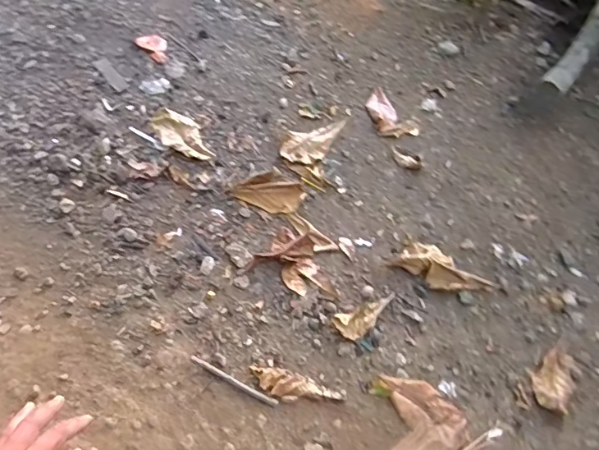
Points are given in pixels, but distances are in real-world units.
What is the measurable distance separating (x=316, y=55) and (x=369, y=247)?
2.885 ft

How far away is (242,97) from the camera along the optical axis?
1684 mm

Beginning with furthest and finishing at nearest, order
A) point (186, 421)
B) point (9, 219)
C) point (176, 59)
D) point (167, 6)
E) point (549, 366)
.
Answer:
point (167, 6), point (176, 59), point (9, 219), point (549, 366), point (186, 421)

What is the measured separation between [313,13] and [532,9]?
3.098ft

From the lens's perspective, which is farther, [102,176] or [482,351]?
[102,176]

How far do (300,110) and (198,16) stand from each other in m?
0.64

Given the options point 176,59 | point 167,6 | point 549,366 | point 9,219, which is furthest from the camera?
point 167,6

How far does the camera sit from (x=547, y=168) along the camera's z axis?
1639mm

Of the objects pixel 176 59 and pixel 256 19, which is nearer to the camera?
pixel 176 59

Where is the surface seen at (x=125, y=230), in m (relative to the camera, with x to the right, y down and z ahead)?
(-0.501, 0.015, 1.376)

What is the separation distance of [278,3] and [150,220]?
3.925 ft

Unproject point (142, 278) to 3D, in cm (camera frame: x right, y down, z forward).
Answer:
(-42.9, 14.7, 130.7)

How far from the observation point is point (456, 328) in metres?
1.29

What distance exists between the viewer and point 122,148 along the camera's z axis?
4.904 feet

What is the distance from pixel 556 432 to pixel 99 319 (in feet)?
3.86

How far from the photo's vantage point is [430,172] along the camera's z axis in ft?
5.18

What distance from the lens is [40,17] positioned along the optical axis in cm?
177.9

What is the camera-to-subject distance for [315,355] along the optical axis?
1.22m

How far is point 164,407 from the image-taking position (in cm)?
114.2

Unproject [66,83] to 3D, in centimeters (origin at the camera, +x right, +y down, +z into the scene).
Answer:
(-79.3, -48.1, 162.6)

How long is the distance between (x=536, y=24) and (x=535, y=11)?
7.5cm

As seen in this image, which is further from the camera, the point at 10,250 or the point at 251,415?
the point at 10,250

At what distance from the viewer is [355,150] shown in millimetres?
1607
